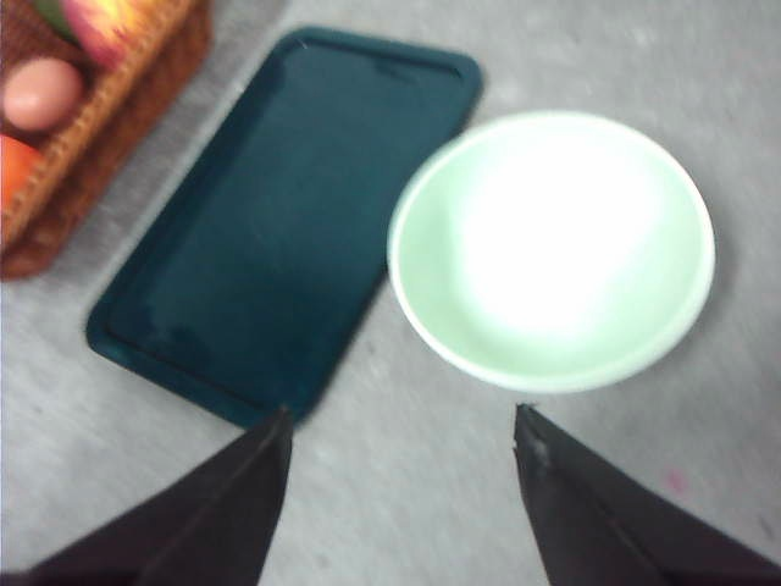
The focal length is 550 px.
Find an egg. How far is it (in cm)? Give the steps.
Pixel: (44, 88)
Endpoints: (43, 59), (43, 130)
Apparent size = 130 − 59 = 71 px
True size ≈ 5.3 cm
Distance = focal length × true size ÷ apparent size = 550 × 5.3 ÷ 71 = 41.1 cm
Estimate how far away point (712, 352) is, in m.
0.264
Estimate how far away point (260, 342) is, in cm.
31.1
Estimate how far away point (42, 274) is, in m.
0.372
